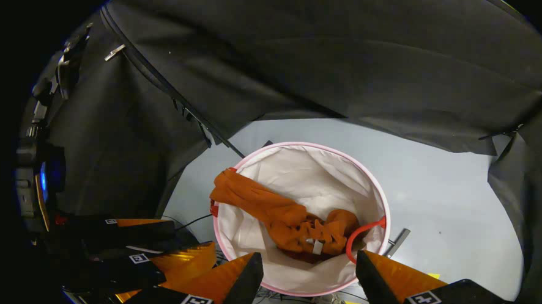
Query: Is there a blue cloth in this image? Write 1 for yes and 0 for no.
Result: 0
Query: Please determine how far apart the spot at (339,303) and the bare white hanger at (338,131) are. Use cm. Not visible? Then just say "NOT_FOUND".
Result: NOT_FOUND
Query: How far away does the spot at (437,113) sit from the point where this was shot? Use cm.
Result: about 56.2 cm
